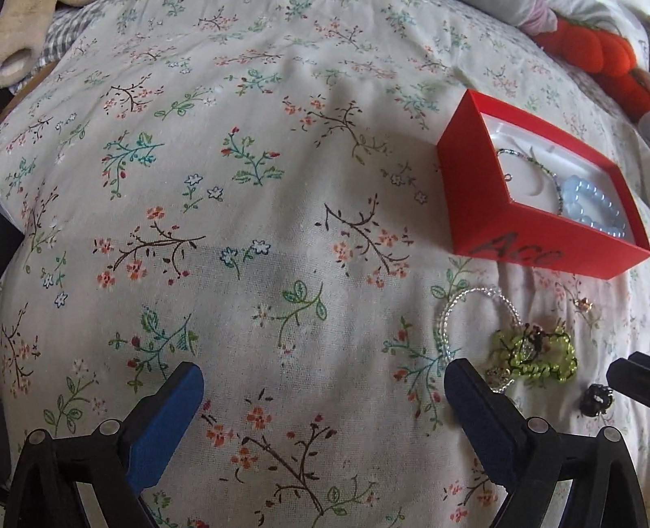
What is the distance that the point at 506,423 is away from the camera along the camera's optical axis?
2.48 inches

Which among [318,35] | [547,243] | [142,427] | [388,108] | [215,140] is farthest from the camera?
[318,35]

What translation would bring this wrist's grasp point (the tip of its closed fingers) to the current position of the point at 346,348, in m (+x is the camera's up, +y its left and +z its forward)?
(0.000, -0.010, 0.004)

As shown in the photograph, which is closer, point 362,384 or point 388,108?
point 362,384

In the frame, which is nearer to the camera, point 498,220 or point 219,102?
point 498,220

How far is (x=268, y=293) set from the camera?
0.135 m

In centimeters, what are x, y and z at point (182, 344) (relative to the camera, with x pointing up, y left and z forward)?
(-3.1, 6.3, 11.9)

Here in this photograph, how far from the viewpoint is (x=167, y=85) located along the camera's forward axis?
18.0cm

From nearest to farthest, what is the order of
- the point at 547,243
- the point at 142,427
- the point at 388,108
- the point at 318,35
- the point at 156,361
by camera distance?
the point at 142,427 → the point at 156,361 → the point at 547,243 → the point at 388,108 → the point at 318,35

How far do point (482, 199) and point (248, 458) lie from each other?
0.167m

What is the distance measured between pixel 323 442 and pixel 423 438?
0.048 meters

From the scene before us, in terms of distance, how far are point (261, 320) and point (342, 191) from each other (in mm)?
82

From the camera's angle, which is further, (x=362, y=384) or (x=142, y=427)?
(x=362, y=384)

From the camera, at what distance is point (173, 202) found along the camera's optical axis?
14.4 cm

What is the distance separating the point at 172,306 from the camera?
12.4 centimetres

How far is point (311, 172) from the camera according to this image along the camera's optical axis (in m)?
0.163

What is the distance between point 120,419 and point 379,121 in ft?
0.776

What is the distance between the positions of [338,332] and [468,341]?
72 mm

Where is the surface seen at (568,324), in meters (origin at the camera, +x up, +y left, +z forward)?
(-0.035, -0.165, 0.153)

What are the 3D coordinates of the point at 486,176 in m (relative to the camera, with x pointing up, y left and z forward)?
(0.050, -0.083, 0.134)

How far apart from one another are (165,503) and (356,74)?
32.0cm

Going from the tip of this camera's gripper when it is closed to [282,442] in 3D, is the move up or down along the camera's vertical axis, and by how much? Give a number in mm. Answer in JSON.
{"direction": "down", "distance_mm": 38}

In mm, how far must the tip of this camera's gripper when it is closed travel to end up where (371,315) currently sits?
29

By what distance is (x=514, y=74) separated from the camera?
28.7 cm

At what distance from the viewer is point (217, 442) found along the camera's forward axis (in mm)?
107

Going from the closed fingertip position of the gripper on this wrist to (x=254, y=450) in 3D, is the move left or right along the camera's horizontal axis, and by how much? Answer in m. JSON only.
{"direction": "left", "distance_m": 0.030}

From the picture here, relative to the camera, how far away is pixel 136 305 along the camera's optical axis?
0.121 m
